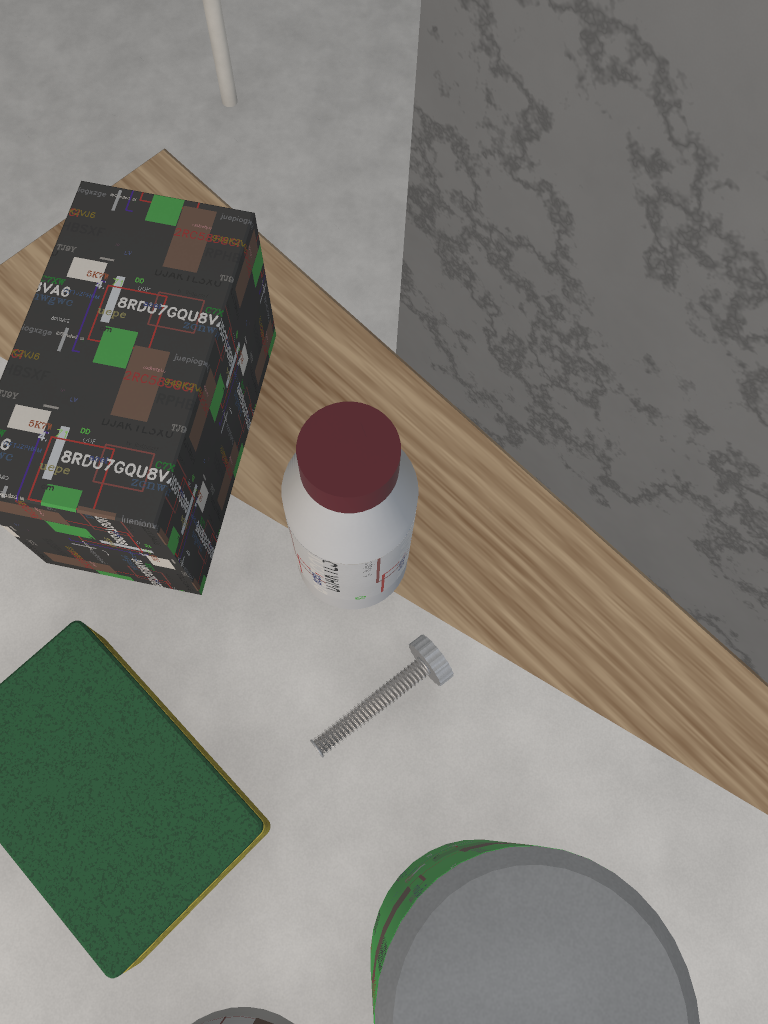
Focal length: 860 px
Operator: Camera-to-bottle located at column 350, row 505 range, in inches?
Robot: About 9.7 inches.
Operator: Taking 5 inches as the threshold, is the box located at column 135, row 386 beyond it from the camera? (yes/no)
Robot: Yes.
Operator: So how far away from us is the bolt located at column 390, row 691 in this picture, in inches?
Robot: About 12.3 inches.
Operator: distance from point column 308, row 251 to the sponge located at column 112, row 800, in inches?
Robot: About 50.3 inches.
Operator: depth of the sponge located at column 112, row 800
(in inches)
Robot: About 11.0 inches.
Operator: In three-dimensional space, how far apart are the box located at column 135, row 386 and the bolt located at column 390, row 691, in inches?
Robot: About 5.4 inches.
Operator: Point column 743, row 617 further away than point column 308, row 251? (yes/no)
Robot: No.
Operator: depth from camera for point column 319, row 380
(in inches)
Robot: About 14.5 inches.
